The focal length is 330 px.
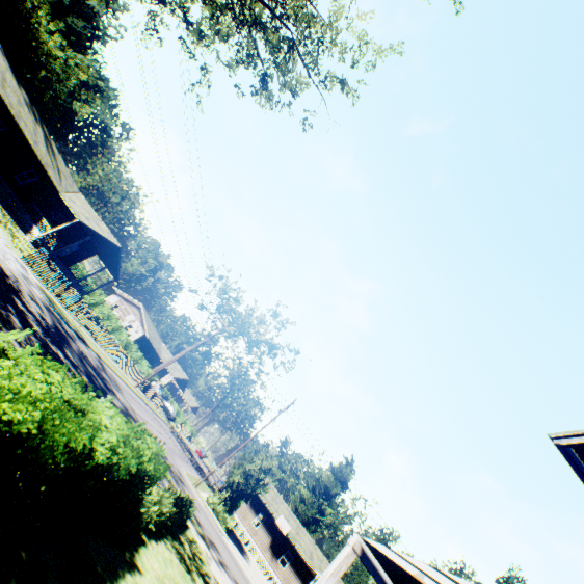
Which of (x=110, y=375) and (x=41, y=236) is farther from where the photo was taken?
(x=41, y=236)

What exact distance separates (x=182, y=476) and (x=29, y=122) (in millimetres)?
32988

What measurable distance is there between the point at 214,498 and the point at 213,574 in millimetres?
16502

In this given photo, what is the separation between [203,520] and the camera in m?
22.0

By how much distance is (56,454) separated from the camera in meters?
3.56

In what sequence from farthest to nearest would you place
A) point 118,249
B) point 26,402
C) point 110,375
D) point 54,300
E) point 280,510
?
point 280,510 > point 118,249 > point 110,375 > point 54,300 > point 26,402

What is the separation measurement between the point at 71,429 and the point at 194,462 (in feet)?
171

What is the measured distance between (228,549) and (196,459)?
3820 cm

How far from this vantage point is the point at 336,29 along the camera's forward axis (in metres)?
17.5

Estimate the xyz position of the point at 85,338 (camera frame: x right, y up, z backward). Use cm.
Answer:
(-1457, -329, -2367)

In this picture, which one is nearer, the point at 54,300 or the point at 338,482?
the point at 54,300

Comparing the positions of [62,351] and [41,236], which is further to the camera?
[41,236]

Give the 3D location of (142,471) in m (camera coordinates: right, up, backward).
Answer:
(-2.91, -3.52, -6.56)

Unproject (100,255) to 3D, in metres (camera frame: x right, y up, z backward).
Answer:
(-21.08, 4.04, -36.81)

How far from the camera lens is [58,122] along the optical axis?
233 ft

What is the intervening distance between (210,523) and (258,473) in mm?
8464

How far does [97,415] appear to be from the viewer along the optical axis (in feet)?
15.7

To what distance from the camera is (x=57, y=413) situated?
12.3ft

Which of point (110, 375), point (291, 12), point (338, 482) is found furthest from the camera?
point (338, 482)

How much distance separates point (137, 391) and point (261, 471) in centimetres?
1523

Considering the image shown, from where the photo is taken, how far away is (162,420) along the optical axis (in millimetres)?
42954

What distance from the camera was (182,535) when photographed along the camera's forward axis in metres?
14.1

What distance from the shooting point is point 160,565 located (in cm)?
947
